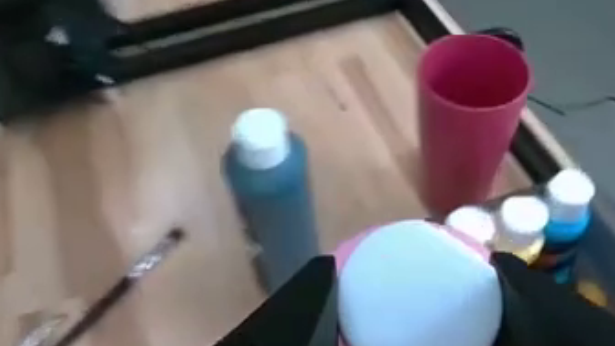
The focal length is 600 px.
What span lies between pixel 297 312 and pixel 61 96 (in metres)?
0.555

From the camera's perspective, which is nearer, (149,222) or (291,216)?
(291,216)

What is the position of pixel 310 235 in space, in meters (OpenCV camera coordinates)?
(0.003, 0.040, 0.381)

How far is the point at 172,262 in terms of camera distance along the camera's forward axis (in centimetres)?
46.3

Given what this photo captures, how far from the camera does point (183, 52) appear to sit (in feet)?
2.001

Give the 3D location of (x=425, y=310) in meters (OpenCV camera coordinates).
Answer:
(0.019, 0.022, 0.093)

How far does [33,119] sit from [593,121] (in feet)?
4.863

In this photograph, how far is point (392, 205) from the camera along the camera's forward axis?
0.478 metres

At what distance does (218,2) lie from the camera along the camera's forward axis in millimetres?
646

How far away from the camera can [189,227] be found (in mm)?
483

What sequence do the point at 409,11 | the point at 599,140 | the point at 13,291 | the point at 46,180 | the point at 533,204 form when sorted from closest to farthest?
the point at 533,204 → the point at 13,291 → the point at 46,180 → the point at 409,11 → the point at 599,140

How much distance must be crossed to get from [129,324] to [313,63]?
30.5 centimetres

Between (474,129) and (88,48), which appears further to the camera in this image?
(88,48)

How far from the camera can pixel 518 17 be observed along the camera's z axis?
1942mm

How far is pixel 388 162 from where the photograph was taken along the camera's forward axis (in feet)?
1.669

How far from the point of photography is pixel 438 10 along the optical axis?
0.607m

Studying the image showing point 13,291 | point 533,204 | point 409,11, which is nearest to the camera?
point 533,204

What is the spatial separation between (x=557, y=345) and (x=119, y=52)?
0.605 m

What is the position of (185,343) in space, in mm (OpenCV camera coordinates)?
(-83, 118, 420)

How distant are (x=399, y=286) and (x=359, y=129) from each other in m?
0.447

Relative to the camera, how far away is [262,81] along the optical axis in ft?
1.929

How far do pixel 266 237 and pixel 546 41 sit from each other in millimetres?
1750

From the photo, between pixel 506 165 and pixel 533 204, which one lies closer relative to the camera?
pixel 533 204
